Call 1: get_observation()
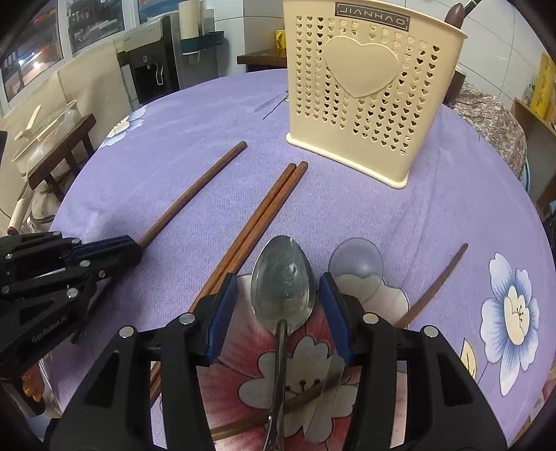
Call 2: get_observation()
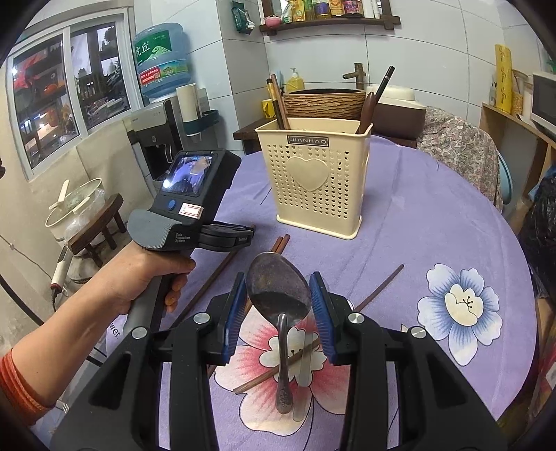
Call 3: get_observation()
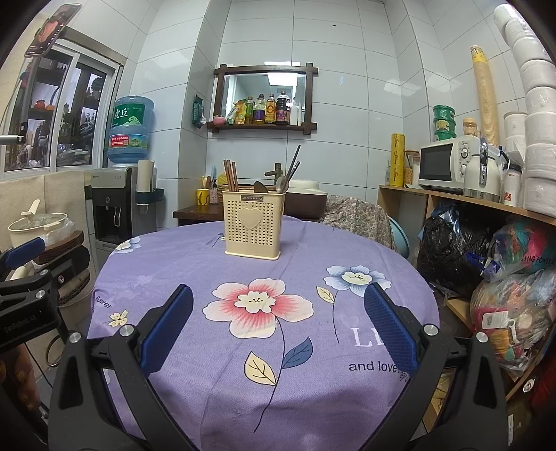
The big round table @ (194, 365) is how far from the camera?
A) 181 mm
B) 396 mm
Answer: A) 181 mm
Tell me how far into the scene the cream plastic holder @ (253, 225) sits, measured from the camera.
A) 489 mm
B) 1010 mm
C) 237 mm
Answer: A) 489 mm
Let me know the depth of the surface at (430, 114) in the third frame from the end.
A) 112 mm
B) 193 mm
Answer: A) 112 mm
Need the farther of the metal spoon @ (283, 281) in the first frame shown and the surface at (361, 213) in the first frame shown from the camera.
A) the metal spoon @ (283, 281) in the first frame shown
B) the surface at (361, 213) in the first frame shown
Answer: B) the surface at (361, 213) in the first frame shown
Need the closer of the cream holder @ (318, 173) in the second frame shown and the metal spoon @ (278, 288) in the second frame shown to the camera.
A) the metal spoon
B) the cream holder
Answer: A) the metal spoon
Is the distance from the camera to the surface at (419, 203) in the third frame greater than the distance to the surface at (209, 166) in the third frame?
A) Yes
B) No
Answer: B) No
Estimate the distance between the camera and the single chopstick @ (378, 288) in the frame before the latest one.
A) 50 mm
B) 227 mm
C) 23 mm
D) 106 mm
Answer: B) 227 mm
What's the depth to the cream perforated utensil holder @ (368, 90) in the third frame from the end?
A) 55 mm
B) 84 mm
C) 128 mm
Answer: C) 128 mm
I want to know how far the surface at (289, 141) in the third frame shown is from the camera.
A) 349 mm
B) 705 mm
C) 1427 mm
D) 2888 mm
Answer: C) 1427 mm
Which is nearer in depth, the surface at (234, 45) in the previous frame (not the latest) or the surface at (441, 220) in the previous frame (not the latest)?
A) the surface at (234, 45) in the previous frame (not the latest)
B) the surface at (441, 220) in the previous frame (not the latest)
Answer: B) the surface at (441, 220) in the previous frame (not the latest)
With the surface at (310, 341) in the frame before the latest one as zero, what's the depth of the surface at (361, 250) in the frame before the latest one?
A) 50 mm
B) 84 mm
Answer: B) 84 mm
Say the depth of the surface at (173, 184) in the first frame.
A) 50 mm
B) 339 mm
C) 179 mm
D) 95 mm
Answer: C) 179 mm
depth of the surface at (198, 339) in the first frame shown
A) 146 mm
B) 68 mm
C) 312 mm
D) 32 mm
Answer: B) 68 mm
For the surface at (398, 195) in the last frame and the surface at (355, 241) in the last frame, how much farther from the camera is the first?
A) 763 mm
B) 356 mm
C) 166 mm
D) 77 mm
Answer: A) 763 mm
